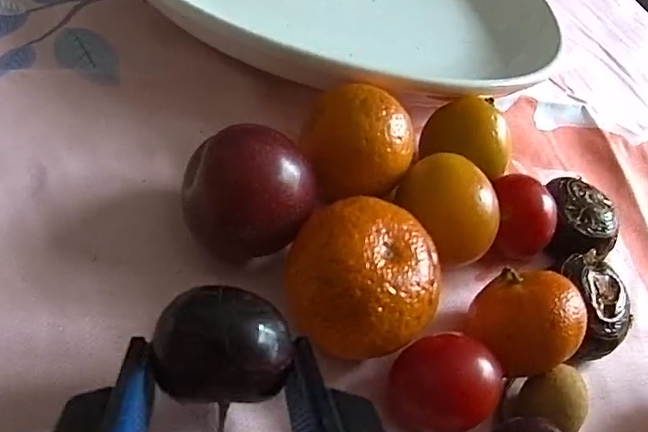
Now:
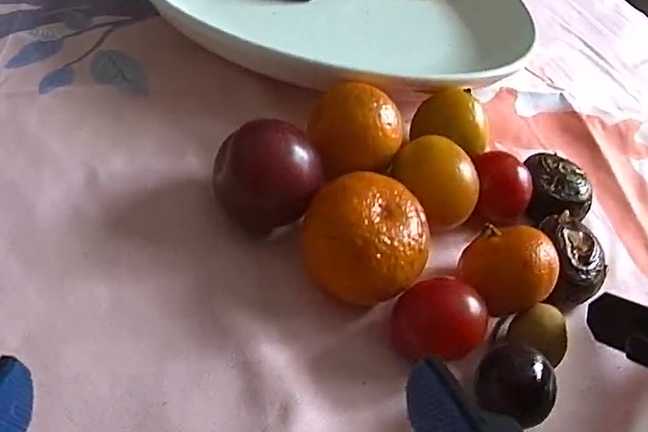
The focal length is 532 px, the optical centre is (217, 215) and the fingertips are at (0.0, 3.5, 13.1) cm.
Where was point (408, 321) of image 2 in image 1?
[408, 387]
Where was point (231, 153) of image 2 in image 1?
[206, 163]
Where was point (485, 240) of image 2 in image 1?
[504, 286]
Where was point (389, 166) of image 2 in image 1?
[395, 188]
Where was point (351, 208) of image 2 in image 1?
[350, 247]
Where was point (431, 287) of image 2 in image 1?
[439, 347]
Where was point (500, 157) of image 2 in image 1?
[523, 182]
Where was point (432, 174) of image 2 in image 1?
[447, 201]
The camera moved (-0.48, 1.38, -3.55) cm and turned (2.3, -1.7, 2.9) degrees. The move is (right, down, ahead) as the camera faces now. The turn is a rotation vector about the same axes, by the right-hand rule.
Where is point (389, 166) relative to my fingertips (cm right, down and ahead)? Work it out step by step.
In image 1: (395, 188)
Lens distortion: small
Corrected for the turn = (395, 188) rotated by (-2.3, 1.7, -2.9) degrees = (411, 200)
Parallax in y = 200 − 166 = 34 px
Pixels from centre = 200 − 215 = -15 px
Depth = (focal length × move down − pixels from centre × move ahead) / parallax = (532 × 1.38 − (-15) × (-3.55)) / 34 = (734.16 − 53.25) / 34 = 680.91 / 34 = 20.0 cm
Right of the camera ≈ 6.8 cm
Down from the camera ≈ -1.9 cm
Offset = (right, down, depth) − fingertips = (6.8, -1.9, 20.0) − (0.0, 3.5, 13.1) = (6.8, -5.4, 6.9) cm
If I closed now, would that point be between the fingertips? no
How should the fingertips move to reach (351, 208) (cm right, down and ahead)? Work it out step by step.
In image 1: (350, 247)
Lens distortion: small
Corrected for the turn = (350, 247) rotated by (-2.3, 1.7, -2.9) degrees = (369, 262)
Parallax in y = 262 − 208 = 54 px
Pixels from centre = 262 − 215 = 47 px
Depth = (focal length × move down − pixels from centre × move ahead) / parallax = (532 × 1.38 − 47 × (-3.55)) / 54 = (734.16 − (-166.85)) / 54 = 901.01 / 54 = 16.7 cm
Right of the camera = (x − centre x) × depth / focal length = (351 − 217) × 16.7 / 532 = 4.2 cm
Down from the camera = (y − centre y) × depth / focal length = (208 − 215) × 16.7 / 532 = -0.2 cm
Offset = (right, down, depth) − fingertips = (4.2, -0.2, 16.7) − (0.0, 3.5, 13.1) = (4.2, -3.7, 3.6) cm
If I closed now, would that point be between the fingertips? no
